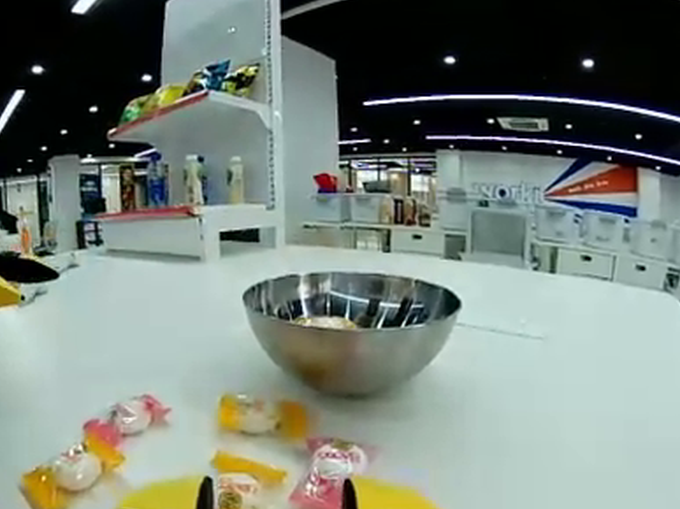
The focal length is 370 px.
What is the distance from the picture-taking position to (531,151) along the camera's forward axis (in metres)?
6.409

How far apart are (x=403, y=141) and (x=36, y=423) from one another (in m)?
6.535

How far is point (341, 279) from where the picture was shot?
1.355ft

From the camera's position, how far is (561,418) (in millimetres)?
271

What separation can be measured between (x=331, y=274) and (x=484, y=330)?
0.253 m

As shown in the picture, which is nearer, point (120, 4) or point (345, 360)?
point (345, 360)

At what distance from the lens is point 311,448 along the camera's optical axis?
23.2 centimetres

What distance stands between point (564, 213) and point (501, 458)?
227.6 cm

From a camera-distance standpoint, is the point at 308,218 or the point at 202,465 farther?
the point at 308,218

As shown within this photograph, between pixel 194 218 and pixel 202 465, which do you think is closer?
pixel 202 465

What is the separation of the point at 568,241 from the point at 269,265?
198.6cm

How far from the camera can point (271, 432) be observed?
0.258 meters

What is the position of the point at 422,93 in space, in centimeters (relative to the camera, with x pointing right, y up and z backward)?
(127.3, 236.3, -501.5)

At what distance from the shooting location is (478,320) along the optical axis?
554 millimetres

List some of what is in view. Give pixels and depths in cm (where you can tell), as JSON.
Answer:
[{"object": "steel bowl", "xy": [352, 330], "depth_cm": 24.6}, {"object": "white display shelf", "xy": [225, 123], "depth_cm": 126.8}, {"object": "round white table", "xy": [612, 458]}]

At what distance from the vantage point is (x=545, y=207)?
2078mm

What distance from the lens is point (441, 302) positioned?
35.4 cm

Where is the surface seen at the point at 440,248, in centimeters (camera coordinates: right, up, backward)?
(68.3, 5.3, -246.6)
